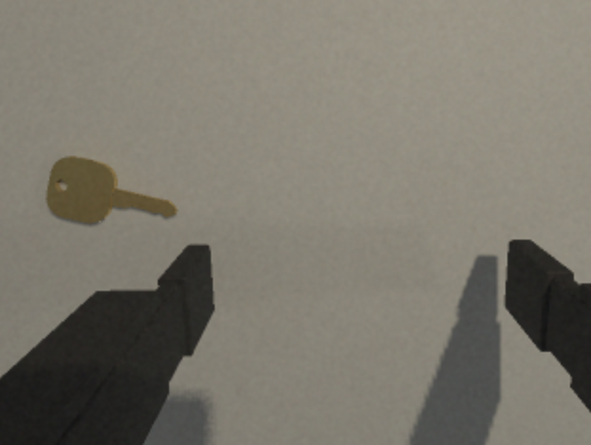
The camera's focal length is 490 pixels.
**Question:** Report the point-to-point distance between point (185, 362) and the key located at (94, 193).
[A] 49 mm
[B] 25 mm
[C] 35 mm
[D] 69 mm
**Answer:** [D]

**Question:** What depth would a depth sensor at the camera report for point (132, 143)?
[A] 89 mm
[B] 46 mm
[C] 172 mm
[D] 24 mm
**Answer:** [C]

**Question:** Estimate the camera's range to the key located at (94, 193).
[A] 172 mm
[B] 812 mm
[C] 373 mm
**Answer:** [A]

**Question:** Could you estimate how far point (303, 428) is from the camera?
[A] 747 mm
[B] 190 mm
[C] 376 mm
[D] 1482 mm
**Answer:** [B]

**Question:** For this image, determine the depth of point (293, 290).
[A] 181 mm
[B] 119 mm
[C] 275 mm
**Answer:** [A]

